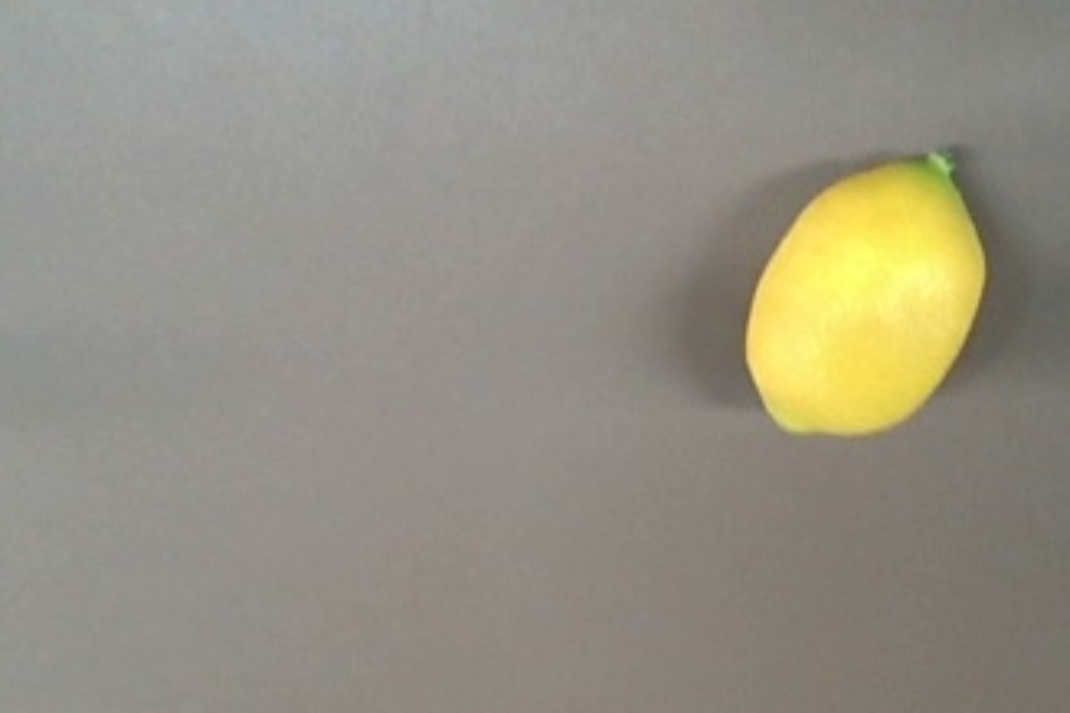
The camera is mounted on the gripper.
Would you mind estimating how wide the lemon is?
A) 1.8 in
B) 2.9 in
B
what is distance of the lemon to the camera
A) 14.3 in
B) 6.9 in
A
